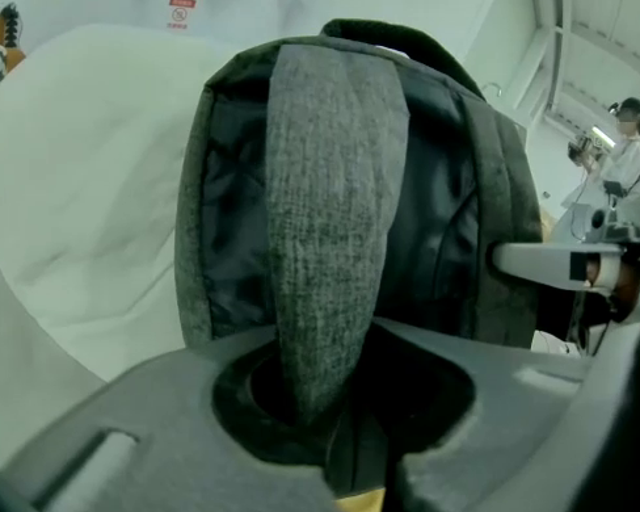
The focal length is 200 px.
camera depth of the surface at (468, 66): 0.699 m
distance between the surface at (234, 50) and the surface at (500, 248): 0.308 m
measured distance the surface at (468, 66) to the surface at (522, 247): 1.537 m
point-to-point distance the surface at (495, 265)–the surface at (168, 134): 0.291 m
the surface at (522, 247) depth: 0.109 m
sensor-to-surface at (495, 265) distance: 0.133 m
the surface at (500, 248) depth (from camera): 0.125 m
